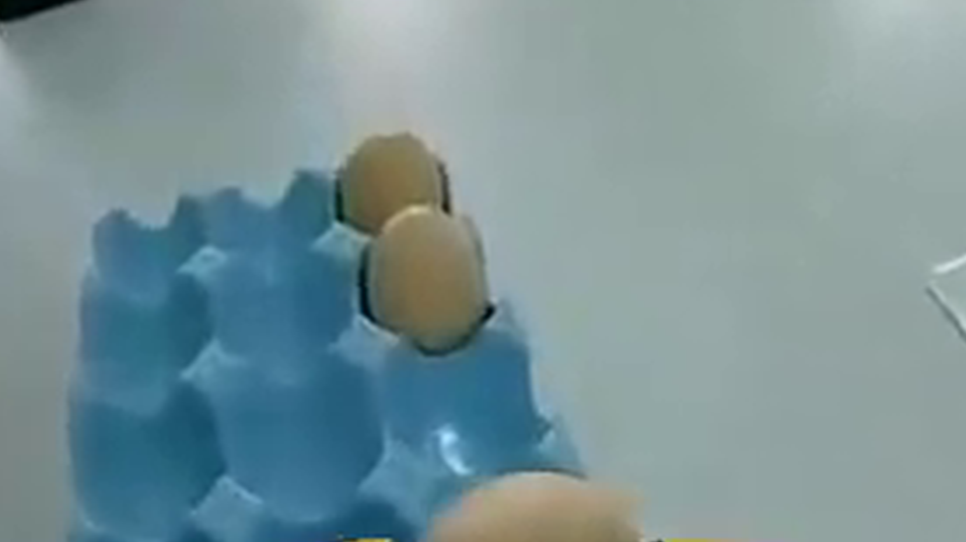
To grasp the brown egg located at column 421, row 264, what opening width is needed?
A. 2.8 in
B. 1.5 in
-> B
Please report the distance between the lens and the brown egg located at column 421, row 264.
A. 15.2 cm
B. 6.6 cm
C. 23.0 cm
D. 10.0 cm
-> C
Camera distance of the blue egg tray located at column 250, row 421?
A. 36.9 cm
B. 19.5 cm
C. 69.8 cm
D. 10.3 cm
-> B
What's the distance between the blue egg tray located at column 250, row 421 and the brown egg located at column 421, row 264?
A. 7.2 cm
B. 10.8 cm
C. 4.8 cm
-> A
